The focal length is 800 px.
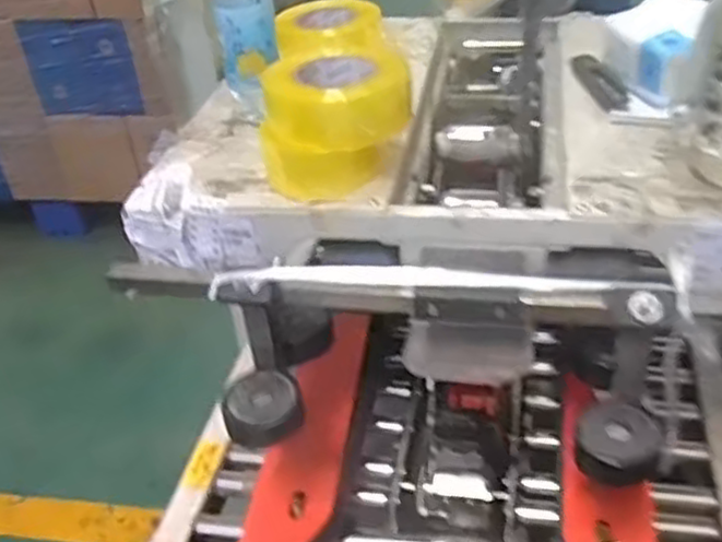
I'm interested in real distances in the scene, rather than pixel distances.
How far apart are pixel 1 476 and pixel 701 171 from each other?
1584 millimetres

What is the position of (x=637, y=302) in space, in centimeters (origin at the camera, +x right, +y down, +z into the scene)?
(22.8, 2.6, 65.5)

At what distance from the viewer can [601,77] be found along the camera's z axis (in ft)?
2.840

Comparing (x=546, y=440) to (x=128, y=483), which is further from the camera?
(x=128, y=483)

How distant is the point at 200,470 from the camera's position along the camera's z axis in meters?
1.041

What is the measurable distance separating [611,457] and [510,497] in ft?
1.049

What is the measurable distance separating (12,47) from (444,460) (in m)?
1.784

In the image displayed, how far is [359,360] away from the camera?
1.050 metres

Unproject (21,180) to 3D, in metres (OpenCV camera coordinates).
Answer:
(-1.020, -0.271, 2.431)

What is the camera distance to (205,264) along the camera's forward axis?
806mm

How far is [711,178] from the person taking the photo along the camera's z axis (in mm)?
725

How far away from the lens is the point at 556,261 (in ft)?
2.372

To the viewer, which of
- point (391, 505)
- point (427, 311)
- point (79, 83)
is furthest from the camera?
point (79, 83)

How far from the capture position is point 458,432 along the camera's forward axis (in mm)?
986

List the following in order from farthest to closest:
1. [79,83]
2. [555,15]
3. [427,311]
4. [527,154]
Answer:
[79,83] → [555,15] → [527,154] → [427,311]

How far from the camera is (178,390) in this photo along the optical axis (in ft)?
5.619

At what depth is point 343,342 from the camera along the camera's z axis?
3.429ft

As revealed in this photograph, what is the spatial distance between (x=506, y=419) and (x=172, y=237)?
55.2cm

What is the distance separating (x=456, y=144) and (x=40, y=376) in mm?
1386

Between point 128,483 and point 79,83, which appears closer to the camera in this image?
point 128,483

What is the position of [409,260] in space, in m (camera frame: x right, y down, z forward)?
(0.045, -0.010, 0.747)

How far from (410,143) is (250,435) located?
351 millimetres

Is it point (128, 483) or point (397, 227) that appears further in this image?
point (128, 483)
